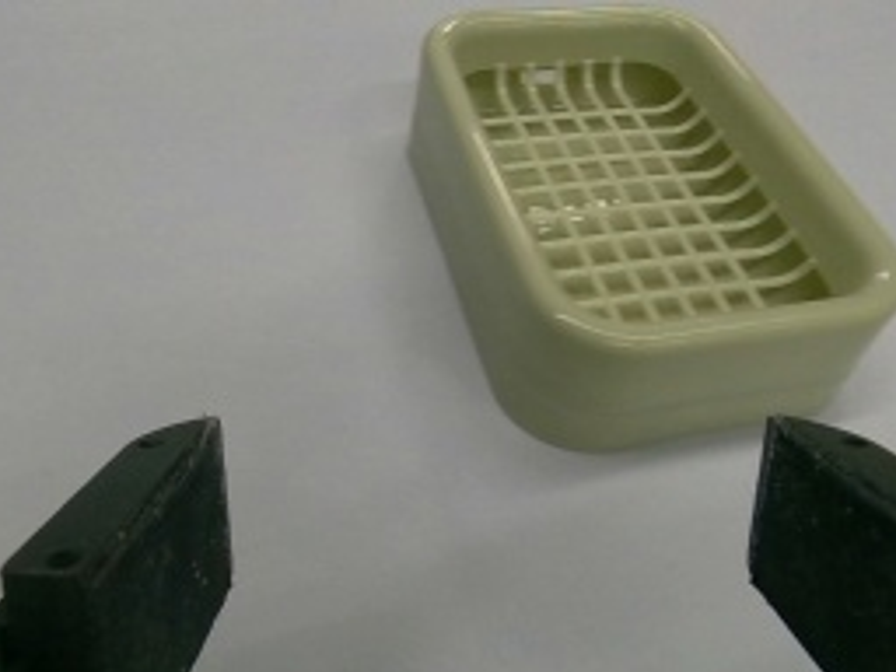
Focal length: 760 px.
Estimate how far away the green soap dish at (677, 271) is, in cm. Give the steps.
Actual size ≈ 9.0 cm
Edges: (455, 277), (812, 151)
Size in the image = √((812 − 455)² + (277 − 151)²) = 379 px
Depth = focal length × actual size / size in the image = 760 × 9.0 / 379 = 18.0 cm
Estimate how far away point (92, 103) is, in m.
0.226
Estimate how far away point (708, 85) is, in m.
0.204
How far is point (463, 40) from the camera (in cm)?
20.1
